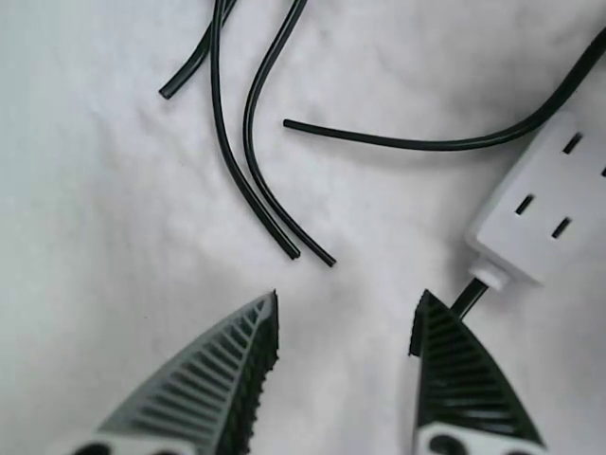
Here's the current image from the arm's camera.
Give the 3D distance separating the point at <327, 423> and the point at <62, 230>. -> 138mm
distance from camera to the point at <327, 423>? -> 155mm
Need to know the nearer one: the point at <60, 240> or the point at <407, 268>. -> The point at <407, 268>
Which one is less deep in the scene, the point at <417, 17> or the point at <62, 230>? -> The point at <417, 17>
Range to the point at <245, 159>? -> 170mm
